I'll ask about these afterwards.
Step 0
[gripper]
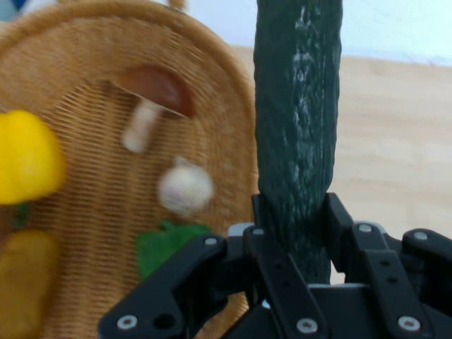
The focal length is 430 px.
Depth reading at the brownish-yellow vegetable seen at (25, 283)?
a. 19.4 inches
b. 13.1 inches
b
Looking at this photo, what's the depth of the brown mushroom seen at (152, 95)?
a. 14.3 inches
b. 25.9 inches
a
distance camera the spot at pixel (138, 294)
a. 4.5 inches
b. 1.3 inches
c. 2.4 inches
a
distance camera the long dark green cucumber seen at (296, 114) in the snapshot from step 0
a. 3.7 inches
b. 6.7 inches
b
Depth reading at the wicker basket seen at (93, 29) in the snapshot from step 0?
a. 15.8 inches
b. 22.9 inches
a
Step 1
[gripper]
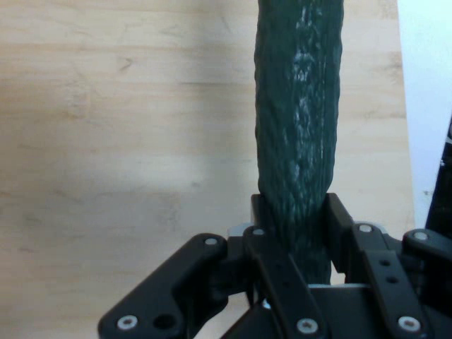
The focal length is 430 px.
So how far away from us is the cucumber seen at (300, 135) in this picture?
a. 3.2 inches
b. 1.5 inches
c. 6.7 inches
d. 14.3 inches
c
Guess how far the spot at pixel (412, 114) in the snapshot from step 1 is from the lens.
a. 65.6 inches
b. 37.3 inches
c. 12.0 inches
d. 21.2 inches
c
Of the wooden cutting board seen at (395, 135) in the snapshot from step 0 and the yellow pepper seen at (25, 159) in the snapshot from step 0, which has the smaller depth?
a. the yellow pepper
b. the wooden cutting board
a
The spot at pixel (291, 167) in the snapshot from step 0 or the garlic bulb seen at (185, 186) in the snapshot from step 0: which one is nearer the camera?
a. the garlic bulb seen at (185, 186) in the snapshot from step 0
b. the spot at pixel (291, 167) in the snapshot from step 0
b
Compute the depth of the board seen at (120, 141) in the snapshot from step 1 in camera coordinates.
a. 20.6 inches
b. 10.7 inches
b
